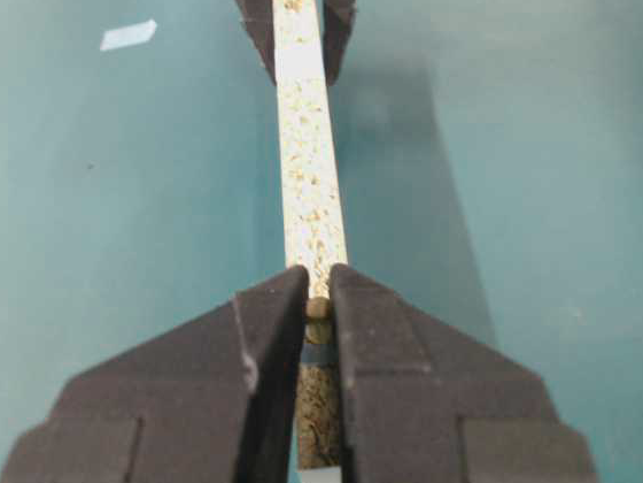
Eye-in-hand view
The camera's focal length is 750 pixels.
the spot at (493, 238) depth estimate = 24.0cm
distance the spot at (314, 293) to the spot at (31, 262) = 17.8cm
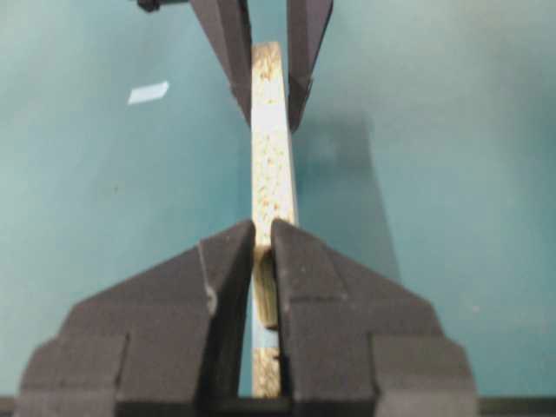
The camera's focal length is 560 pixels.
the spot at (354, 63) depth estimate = 40.8cm
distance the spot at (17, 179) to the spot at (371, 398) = 38.2cm
